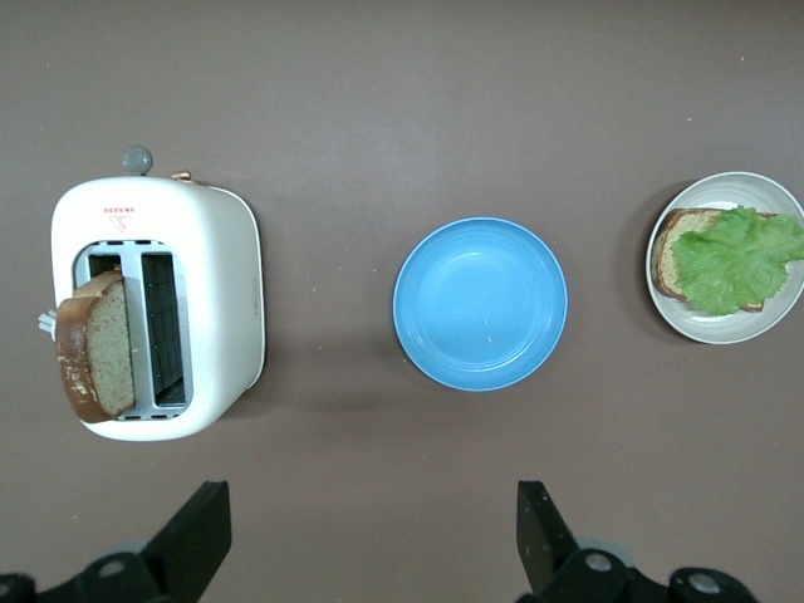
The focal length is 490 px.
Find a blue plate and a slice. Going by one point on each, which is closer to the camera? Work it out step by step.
Blue plate: pixel (481, 285), depth ≈ 56.3 cm
Slice: pixel (93, 348), depth ≈ 34.7 cm
Depths: 34.7 < 56.3
Closer to the camera: slice
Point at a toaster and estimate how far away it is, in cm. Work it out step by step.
Location: (180, 235)
Edges: (148, 177), (172, 437)
Size in pixels = √((172 − 148)² + (437 − 177)²) = 261 px
Real size ≈ 21.6 cm
Depth = focal length × real size ÷ size in pixels = 490 × 21.6 ÷ 261 = 40.6 cm
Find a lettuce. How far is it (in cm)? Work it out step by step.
Location: (733, 264)
Edges: (718, 216), (764, 299)
Size in pixels = √((764 − 718)² + (299 − 216)²) = 95 px
Real size ≈ 10.9 cm
Depth = focal length × real size ÷ size in pixels = 490 × 10.9 ÷ 95 = 56.2 cm
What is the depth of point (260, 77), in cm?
52.5
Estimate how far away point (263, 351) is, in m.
0.546
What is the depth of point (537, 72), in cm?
53.9
